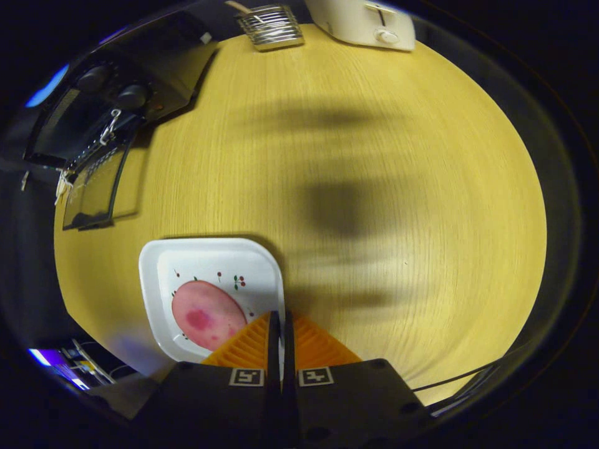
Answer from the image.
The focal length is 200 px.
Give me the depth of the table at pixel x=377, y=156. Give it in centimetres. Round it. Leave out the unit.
14
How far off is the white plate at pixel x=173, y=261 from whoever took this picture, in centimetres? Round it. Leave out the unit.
16
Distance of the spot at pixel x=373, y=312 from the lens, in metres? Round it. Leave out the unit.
0.13
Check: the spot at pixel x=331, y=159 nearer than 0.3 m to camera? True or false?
True.
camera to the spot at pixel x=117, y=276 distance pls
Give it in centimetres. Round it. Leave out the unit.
19
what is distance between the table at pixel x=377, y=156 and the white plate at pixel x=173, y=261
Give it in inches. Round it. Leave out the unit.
8
